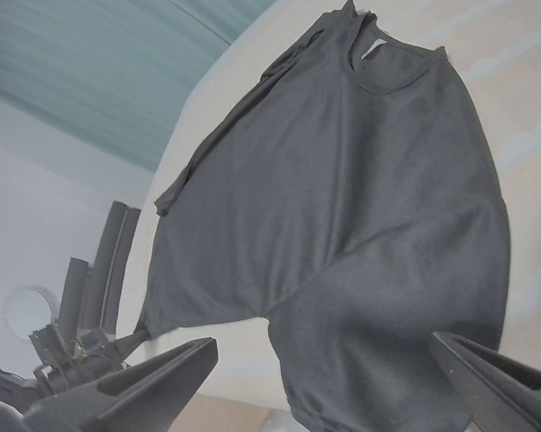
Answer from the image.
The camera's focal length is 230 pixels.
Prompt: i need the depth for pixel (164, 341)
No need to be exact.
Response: 0.36 m

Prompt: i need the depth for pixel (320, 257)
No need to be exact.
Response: 0.17 m

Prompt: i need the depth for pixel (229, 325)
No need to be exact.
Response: 0.23 m

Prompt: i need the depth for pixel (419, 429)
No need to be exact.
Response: 0.08 m

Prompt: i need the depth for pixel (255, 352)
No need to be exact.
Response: 0.19 m

